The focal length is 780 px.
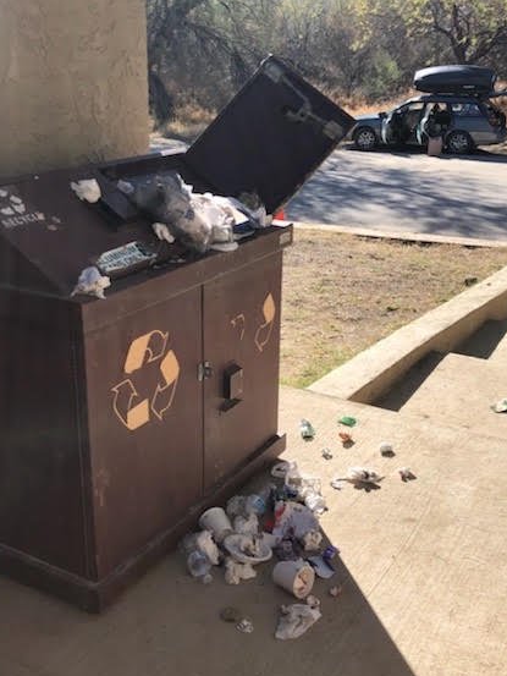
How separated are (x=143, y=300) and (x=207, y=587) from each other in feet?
3.69

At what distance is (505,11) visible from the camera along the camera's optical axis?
87.1 feet

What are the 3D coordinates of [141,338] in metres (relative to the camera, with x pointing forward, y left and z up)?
(2.66, 0.38, 0.00)

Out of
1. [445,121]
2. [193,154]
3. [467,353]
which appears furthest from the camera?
[445,121]

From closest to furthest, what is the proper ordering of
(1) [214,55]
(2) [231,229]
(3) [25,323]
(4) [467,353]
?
(3) [25,323], (2) [231,229], (4) [467,353], (1) [214,55]

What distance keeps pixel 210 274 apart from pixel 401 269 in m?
5.34

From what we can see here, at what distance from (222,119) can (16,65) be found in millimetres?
993

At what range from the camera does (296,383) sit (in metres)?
5.01

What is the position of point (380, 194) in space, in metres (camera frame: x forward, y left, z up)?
(13.35, -2.16, 2.44)

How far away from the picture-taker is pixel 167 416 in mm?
2903

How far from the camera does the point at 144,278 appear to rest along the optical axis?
2.63m

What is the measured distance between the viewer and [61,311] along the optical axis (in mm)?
2390

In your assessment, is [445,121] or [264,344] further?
[445,121]

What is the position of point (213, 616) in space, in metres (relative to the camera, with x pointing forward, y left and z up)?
(2.76, 0.14, -0.99)

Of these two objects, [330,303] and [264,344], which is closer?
[264,344]

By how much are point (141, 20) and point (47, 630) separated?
2.59 metres

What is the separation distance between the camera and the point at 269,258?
3.34 m

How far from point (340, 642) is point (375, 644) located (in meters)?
0.12

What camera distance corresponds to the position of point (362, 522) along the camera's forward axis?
11.0ft

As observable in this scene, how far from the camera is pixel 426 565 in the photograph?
3.08 m

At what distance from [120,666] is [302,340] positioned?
144 inches

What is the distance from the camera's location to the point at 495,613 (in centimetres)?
283

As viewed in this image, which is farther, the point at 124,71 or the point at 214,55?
the point at 214,55
